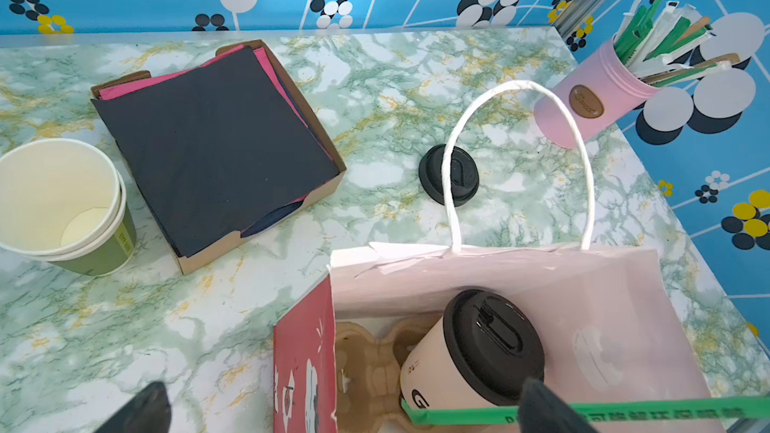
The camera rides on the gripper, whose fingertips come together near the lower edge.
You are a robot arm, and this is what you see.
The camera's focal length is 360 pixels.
Q: Quick check: fingertips to the brown box at (229, 242), along the approach axis, how far?
A: 10.4 inches.
Q: From the jaws, how far left or right is the brown box at (229, 242)?
A: Left 4.6 inches.
